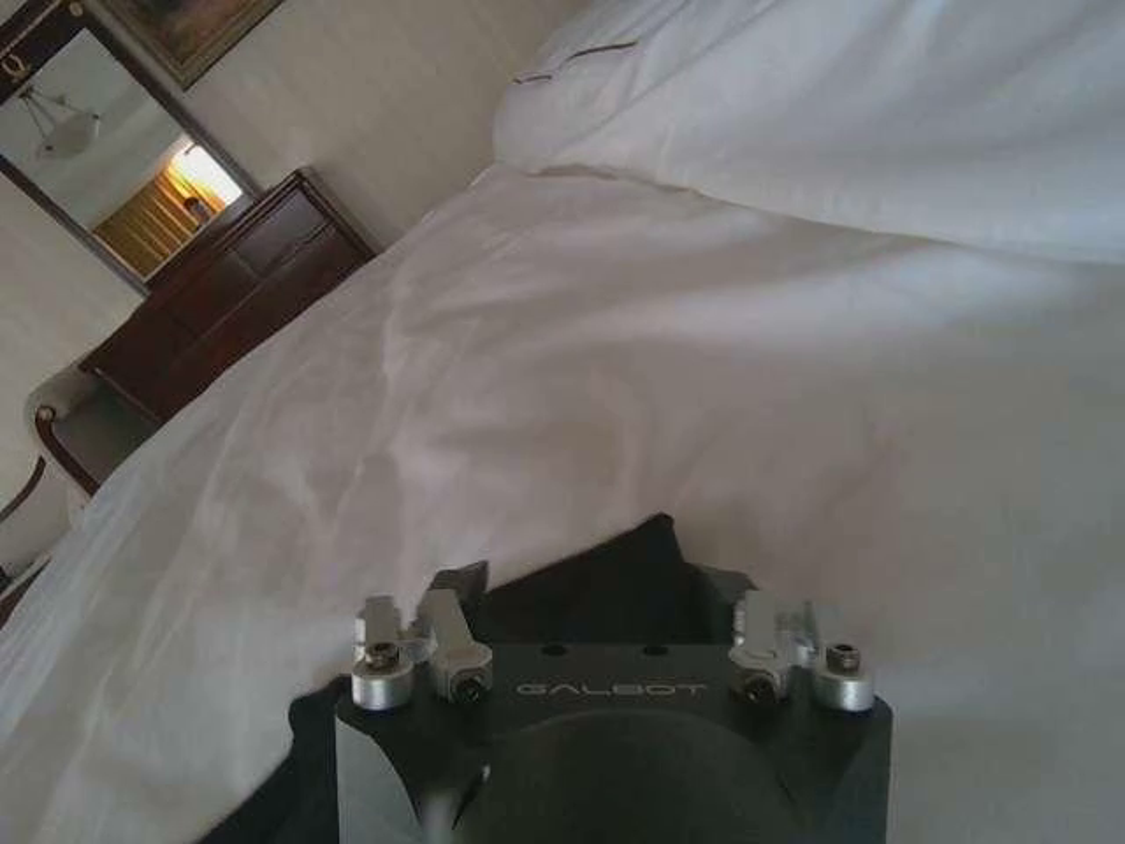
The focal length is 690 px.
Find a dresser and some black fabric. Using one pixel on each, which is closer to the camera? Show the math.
Dresser: at (255, 271), depth: about 273.8 cm
Black fabric: at (630, 567), depth: about 23.1 cm
Depths: 23.1 < 273.8
Closer to the camera: black fabric
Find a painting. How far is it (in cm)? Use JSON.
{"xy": [188, 34], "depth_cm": 277.1}
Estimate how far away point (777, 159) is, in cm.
36.4
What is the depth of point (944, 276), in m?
0.250
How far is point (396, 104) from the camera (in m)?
3.049
